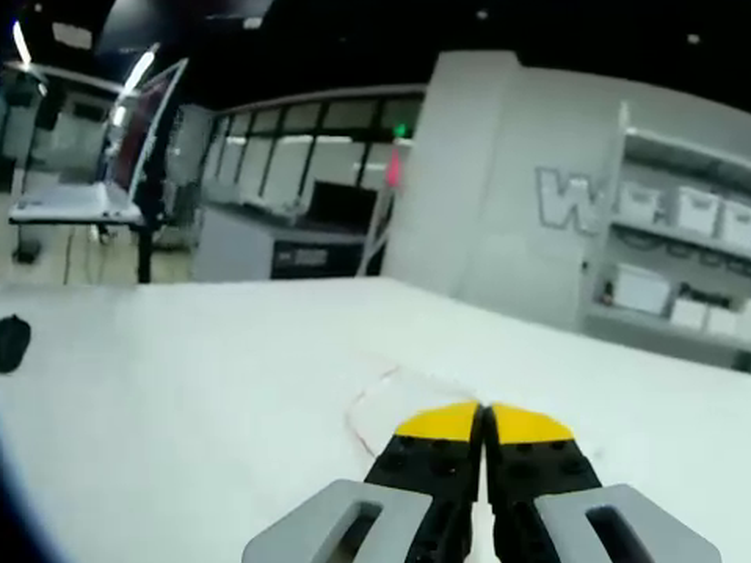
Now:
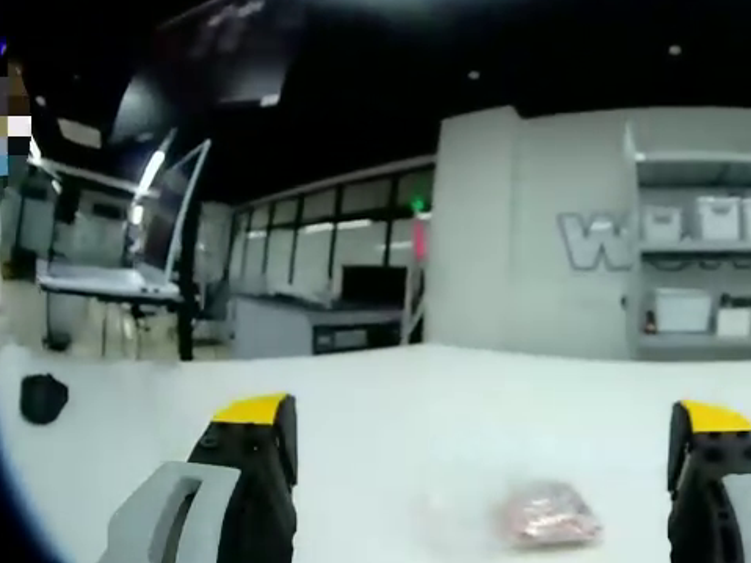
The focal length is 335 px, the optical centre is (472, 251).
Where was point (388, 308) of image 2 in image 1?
[352, 230]
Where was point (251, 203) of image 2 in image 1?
[234, 109]
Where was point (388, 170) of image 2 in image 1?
[377, 92]
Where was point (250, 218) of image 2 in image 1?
[230, 124]
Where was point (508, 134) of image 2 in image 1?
[504, 78]
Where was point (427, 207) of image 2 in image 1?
[409, 136]
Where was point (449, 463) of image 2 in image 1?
[376, 416]
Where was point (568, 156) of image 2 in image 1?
[560, 112]
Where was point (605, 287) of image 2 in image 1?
[570, 248]
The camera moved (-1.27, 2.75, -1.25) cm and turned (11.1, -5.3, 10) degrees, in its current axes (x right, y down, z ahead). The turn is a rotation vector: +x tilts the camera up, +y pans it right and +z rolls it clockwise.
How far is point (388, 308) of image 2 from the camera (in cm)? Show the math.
In image 1: (352, 230)
Lens distortion: small
Without the rotation = (352, 230) rotated by (-11.1, 5.3, -10) degrees = (388, 313)
Parallax in y = 313 - 308 = 5 px, too small to triangulate
Depth by eye: about 266.2 cm
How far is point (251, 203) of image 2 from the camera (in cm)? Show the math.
In image 1: (234, 109)
Lens distortion: too large to triangulate
Depth by eye: about 538.6 cm
